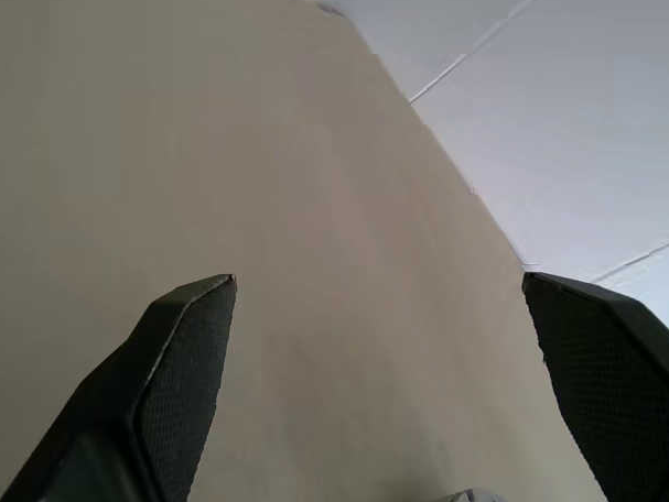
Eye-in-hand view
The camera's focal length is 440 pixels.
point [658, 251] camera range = 55.9 centimeters
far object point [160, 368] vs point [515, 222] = Point [515, 222]
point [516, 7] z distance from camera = 56.5 centimeters
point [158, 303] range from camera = 7.6 centimeters
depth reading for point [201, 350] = 8.1 centimeters
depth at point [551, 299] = 9.1 centimeters
